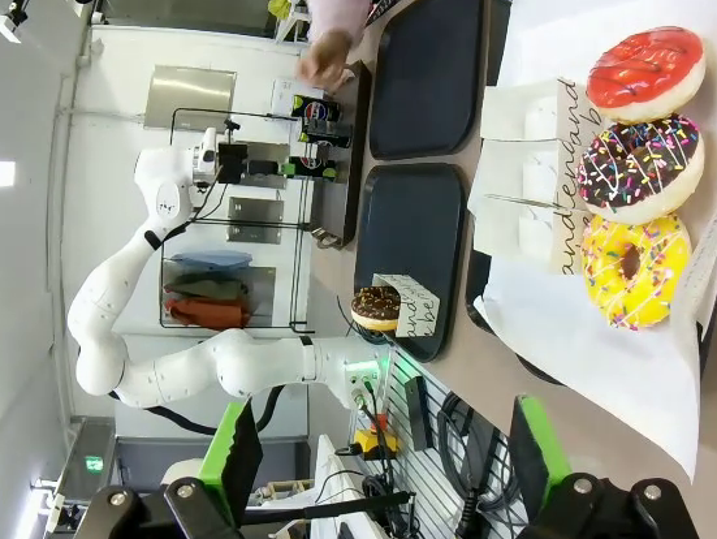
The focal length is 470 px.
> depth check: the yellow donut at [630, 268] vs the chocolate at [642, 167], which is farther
The yellow donut is the farther one.
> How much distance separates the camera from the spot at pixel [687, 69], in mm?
I'd estimate 220 mm.
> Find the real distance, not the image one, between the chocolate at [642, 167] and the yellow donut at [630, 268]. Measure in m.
The distance is about 0.078 m.
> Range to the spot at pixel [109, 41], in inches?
The spot at pixel [109, 41] sits about 135.8 in away.
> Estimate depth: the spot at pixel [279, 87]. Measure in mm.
Somewhere near 3917 mm.
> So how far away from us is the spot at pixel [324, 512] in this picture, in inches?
I'd estimate 29.3 in.
